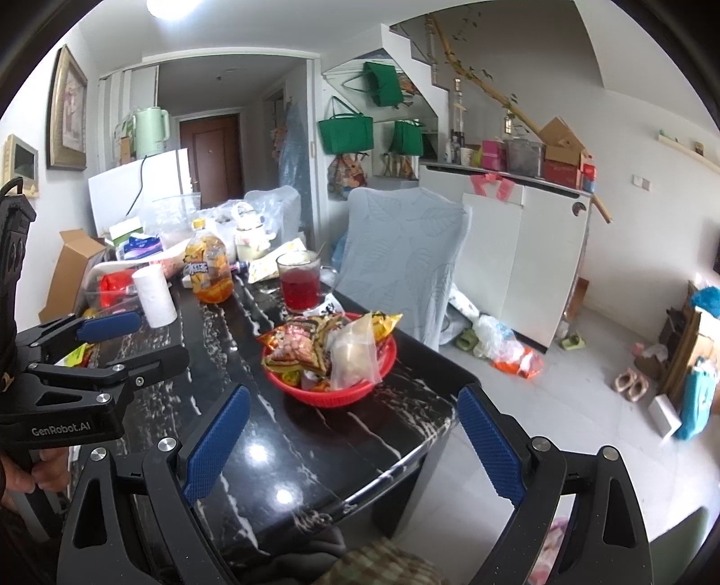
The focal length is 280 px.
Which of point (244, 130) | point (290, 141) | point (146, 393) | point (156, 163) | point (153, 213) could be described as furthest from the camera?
point (244, 130)

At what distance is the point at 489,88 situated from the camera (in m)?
1.341

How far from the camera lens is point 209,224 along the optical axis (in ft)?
2.268

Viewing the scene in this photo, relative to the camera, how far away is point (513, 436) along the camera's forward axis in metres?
0.077

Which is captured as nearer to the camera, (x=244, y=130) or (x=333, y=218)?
(x=333, y=218)

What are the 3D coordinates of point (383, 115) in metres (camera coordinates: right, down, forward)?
(0.269, -1.766, 2.111)

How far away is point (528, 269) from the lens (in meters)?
1.385

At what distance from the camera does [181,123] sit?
265.2 centimetres

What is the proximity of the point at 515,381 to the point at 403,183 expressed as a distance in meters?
1.697

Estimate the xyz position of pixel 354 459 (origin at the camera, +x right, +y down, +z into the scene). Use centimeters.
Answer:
(0.0, 17.1, 27.9)

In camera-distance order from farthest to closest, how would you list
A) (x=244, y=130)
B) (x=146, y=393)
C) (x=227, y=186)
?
(x=227, y=186), (x=244, y=130), (x=146, y=393)

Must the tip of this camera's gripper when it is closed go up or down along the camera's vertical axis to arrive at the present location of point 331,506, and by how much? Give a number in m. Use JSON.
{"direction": "down", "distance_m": 0.168}

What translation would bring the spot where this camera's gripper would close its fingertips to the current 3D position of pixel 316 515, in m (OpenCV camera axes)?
(-0.039, 0.174, 0.092)

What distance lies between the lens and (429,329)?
714 mm

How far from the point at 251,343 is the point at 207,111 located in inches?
159.61

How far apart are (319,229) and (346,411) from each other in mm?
2141

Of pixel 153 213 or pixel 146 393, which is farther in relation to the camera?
pixel 153 213

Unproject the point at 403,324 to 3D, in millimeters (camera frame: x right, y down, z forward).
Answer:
(136, 46, 756)

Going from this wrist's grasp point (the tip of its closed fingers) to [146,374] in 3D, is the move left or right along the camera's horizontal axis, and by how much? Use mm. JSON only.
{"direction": "left", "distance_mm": 107}

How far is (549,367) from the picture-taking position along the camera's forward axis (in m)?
1.346

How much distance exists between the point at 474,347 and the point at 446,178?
108.1cm

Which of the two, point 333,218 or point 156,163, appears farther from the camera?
point 333,218

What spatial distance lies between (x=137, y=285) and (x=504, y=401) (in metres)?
1.516

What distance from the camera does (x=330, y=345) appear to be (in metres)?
0.336

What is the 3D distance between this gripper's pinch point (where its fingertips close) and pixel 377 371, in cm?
17.0

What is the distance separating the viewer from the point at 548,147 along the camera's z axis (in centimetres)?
97.6

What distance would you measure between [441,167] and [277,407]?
179.7cm
